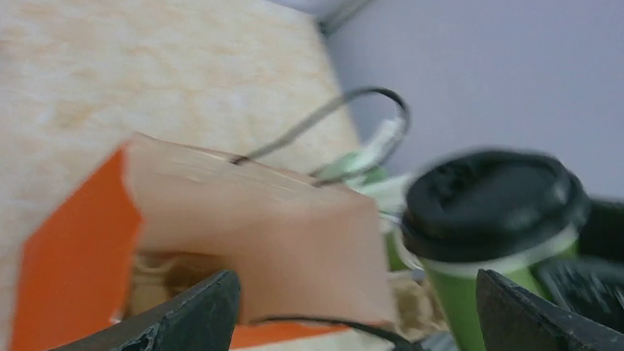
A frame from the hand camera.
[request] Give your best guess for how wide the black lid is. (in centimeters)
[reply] about 8.6 cm
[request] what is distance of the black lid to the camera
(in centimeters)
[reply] about 18.9 cm
